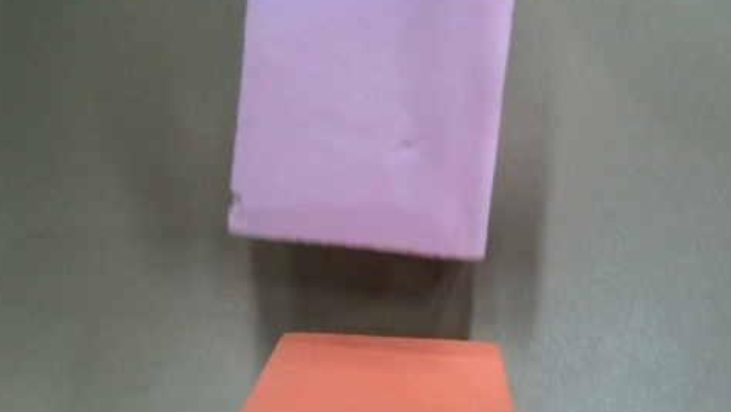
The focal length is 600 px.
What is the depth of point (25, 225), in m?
0.204
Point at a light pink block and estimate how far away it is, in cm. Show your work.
Pixel: (369, 102)
Edges: (242, 92), (499, 119)
Apparent span = √((499 − 242)² + (119 − 92)²) = 258 px
Actual span ≈ 5.8 cm
Distance = focal length × actual span / apparent span = 600 × 5.8 / 258 = 13.5 cm
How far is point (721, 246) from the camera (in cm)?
18.7
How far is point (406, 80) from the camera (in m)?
0.131
